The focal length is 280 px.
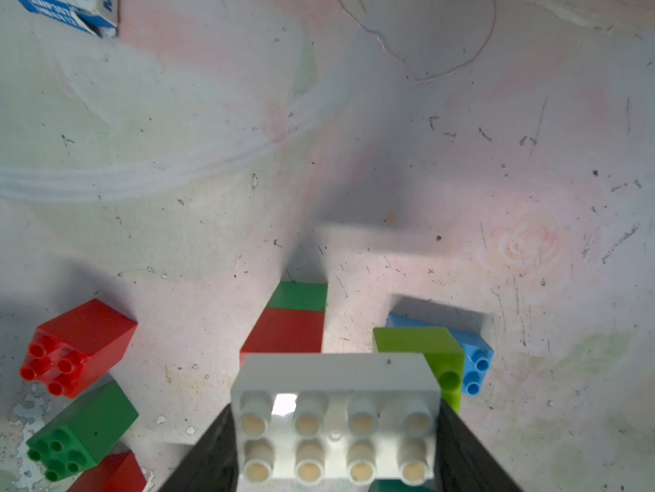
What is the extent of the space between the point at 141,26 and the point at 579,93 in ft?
0.839

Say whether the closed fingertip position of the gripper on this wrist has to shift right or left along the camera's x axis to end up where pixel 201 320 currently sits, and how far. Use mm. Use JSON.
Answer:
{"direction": "left", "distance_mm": 91}

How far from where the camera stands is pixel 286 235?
0.599ft

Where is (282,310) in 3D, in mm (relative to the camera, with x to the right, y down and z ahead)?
(-24, 32, 146)

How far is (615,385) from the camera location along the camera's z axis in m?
0.193

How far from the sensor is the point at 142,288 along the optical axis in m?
0.193

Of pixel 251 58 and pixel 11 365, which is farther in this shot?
pixel 11 365

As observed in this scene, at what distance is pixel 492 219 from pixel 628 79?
3.94 inches

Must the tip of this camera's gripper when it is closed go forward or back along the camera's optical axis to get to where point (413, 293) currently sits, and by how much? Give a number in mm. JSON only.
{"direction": "forward", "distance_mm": 92}

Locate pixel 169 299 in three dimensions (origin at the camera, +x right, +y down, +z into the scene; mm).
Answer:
(-110, 35, 194)

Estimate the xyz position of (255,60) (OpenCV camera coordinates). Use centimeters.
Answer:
(-4.2, -10.1, 16.5)

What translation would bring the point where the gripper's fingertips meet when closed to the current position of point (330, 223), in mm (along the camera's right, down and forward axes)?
(1, -66, 86)

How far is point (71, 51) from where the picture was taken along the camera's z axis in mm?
169

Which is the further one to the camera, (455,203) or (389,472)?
(455,203)

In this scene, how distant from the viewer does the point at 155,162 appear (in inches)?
7.01

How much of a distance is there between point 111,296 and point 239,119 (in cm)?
14.6

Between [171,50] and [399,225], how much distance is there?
6.59 inches

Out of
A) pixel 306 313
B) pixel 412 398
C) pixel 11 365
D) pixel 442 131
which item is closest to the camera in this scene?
pixel 412 398

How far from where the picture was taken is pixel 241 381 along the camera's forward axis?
76 mm

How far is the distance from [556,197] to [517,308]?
2.77 inches

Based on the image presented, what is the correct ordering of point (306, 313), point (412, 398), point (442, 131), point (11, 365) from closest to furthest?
point (412, 398)
point (306, 313)
point (442, 131)
point (11, 365)

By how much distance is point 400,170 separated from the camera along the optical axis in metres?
0.172

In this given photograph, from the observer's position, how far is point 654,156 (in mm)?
165

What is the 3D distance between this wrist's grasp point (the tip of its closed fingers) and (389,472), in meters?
0.024

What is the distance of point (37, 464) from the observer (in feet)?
0.738

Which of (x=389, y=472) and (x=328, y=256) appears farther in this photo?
(x=328, y=256)

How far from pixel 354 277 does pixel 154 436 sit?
19.8cm
